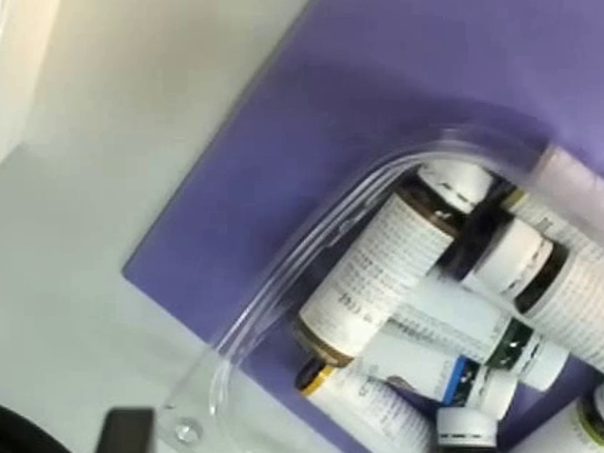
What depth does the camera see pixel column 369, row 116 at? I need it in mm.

It's 353 mm away.

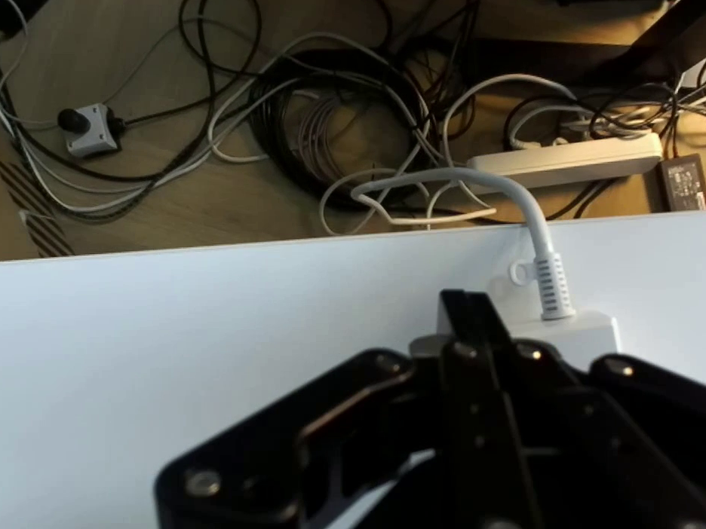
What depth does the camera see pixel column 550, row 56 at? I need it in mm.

It's 957 mm away.

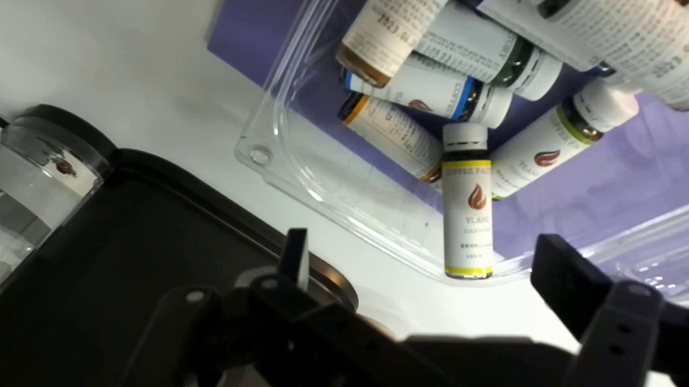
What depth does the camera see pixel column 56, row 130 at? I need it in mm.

It's 321 mm away.

